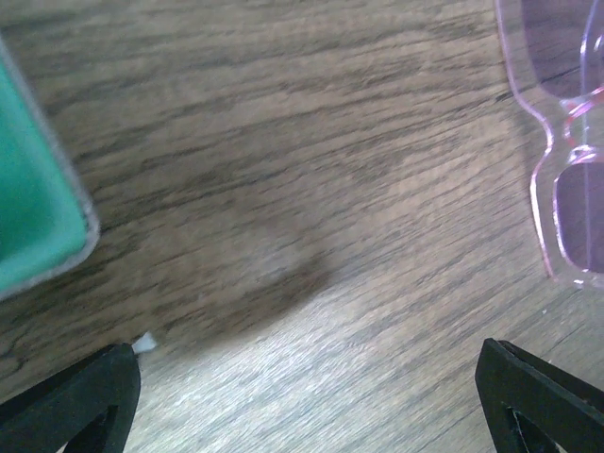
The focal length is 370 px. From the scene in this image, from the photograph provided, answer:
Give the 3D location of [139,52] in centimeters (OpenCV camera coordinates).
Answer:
(-4.2, -4.5, 9.3)

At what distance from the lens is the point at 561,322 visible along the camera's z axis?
180 mm

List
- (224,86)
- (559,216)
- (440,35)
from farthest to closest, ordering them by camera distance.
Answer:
1. (559,216)
2. (440,35)
3. (224,86)

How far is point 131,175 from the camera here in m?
0.10

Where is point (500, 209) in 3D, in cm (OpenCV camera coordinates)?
(8.1, -0.9, 15.4)

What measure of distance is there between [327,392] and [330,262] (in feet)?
0.15

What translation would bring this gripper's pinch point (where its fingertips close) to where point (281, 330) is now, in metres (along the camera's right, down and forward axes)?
(-0.008, -0.003, 0.023)

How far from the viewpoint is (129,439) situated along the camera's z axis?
102 millimetres

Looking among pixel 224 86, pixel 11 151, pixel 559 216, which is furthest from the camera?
pixel 559 216

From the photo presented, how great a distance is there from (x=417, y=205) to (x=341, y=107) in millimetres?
46

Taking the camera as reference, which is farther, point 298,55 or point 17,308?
point 298,55

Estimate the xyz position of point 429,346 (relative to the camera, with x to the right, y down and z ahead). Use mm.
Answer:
(49, 46, 145)

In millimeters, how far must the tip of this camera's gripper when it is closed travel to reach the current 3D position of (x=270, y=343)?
24

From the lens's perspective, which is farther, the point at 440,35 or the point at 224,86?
the point at 440,35

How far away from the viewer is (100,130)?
91 mm

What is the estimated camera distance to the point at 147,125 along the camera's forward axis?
95 millimetres

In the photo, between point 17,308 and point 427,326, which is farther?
point 427,326

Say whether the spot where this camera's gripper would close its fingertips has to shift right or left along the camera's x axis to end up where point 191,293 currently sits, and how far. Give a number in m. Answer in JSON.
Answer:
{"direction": "left", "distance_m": 0.033}

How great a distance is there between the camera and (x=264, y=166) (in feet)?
0.36

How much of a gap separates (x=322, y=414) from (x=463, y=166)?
0.11 meters

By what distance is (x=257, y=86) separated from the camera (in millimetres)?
106

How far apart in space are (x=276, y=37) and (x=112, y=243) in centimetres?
7.3

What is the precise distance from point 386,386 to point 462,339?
0.132 ft

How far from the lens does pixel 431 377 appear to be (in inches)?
5.81

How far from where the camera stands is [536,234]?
16.5 centimetres

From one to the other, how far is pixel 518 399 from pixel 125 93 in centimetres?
11.5

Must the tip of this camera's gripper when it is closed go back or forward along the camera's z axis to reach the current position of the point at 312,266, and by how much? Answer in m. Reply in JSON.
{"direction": "forward", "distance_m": 0.025}
